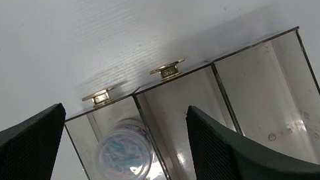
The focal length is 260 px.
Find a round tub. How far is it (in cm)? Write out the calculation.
Location: (124, 151)
Endpoints: (107, 137), (148, 174)
Apparent size = sqrt((148 - 107)^2 + (174 - 137)^2) = 55 px
Real size ≈ 5.7 cm
Depth = focal length * real size / apparent size = 260 * 5.7 / 55 = 26.9 cm
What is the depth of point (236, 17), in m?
0.287
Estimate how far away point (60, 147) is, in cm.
33.1
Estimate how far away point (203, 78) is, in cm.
29.7
